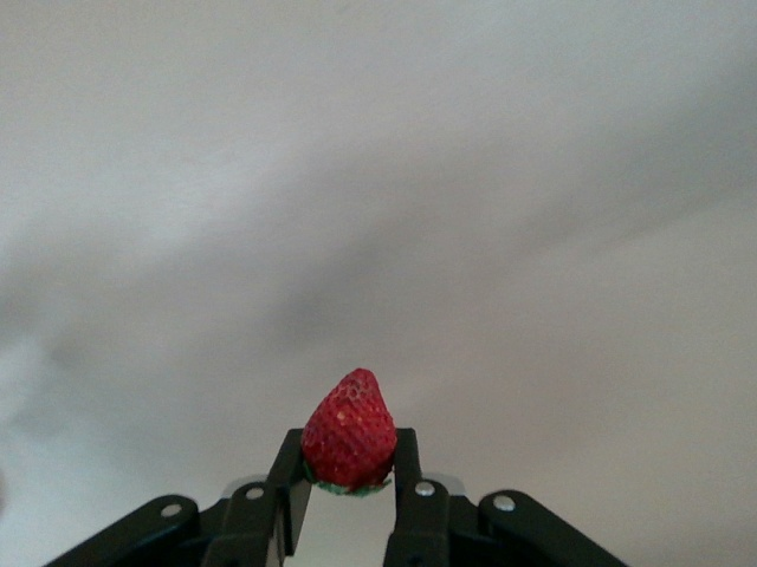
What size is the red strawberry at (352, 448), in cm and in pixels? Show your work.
Actual size ~ 3.1 cm
Edges: (329, 393), (368, 486)
Size in pixels = sqrt((368 - 329)**2 + (486 - 393)**2) = 101 px
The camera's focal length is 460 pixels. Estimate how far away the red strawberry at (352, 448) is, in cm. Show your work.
Depth = focal length * actual size / size in pixels = 460 * 3.1 / 101 = 14.1 cm
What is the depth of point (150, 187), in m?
0.307
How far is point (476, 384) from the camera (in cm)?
32.7
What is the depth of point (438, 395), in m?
0.337
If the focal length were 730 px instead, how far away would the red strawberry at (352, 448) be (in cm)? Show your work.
Depth = focal length * actual size / size in pixels = 730 * 3.1 / 101 = 22.4 cm
